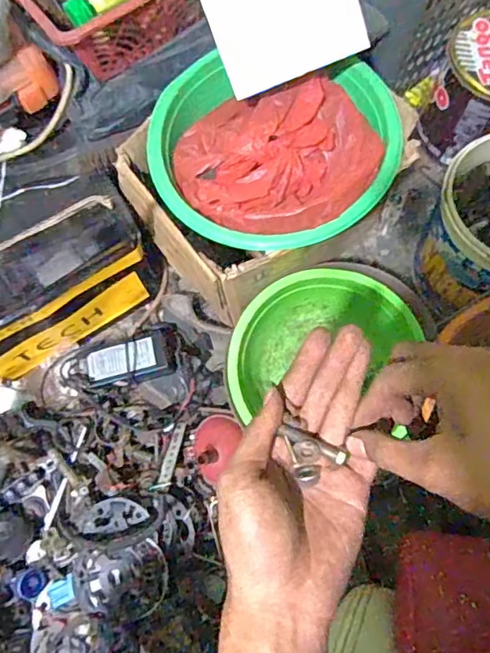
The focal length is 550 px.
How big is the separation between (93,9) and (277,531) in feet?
1.721

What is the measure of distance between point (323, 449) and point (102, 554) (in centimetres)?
38.4

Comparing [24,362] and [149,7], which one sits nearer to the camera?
[149,7]

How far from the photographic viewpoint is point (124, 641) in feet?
2.003

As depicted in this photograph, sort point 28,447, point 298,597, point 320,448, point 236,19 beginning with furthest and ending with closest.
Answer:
point 28,447 > point 236,19 > point 320,448 > point 298,597

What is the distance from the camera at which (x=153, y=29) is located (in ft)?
1.985

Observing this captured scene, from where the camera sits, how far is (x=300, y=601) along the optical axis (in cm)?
29.6

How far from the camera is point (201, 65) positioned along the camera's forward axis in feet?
2.035

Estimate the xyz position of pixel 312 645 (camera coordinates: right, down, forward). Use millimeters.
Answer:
(36, 170, 296)

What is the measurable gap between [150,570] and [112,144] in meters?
0.485

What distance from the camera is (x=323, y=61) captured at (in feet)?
1.926

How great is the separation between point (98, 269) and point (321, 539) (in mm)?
451

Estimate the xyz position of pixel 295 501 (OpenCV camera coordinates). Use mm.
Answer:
(31, 105, 331)

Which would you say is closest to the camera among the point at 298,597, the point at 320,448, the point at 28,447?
the point at 298,597

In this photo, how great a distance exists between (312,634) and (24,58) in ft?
2.051

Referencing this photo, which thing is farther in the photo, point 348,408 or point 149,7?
point 149,7

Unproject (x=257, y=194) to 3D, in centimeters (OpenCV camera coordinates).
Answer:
(1.3, -13.7, 57.0)

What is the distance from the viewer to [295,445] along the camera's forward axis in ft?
1.116

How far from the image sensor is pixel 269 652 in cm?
28.6

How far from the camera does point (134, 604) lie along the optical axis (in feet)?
1.994

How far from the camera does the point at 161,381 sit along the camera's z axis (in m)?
0.706

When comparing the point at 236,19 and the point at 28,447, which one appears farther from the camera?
the point at 28,447

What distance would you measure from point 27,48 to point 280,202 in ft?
1.083
